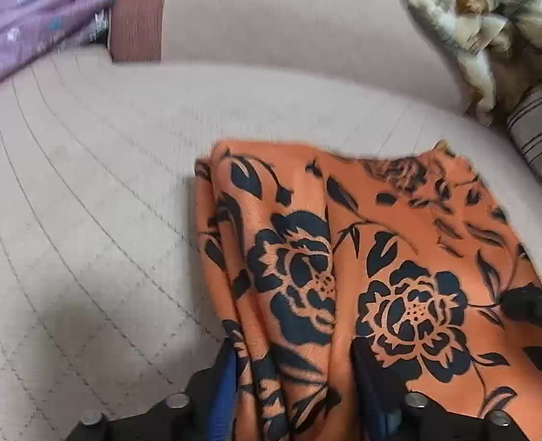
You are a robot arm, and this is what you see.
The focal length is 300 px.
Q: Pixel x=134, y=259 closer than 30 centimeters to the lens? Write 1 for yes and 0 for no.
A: 1
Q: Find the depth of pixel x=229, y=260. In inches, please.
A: Roughly 5.2 inches.
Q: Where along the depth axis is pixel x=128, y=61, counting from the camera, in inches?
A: That's 12.5 inches.
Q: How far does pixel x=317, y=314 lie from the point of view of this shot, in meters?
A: About 0.107 meters.
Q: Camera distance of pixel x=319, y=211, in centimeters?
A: That's 13.9 centimeters.
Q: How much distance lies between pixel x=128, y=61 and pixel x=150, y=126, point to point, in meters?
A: The distance is about 0.183 meters.
